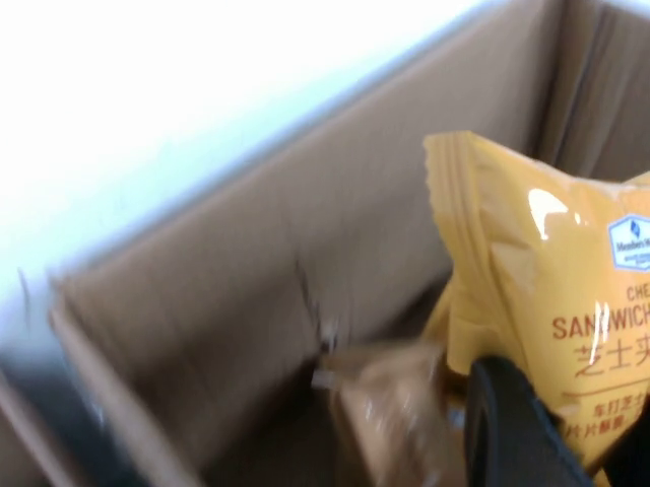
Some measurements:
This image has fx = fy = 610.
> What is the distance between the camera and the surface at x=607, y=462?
around 4.3in
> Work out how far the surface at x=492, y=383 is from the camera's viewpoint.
around 3.9in
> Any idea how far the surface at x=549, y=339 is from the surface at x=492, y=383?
around 0.5in
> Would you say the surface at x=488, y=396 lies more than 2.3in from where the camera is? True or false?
true
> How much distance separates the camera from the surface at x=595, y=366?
around 3.6in
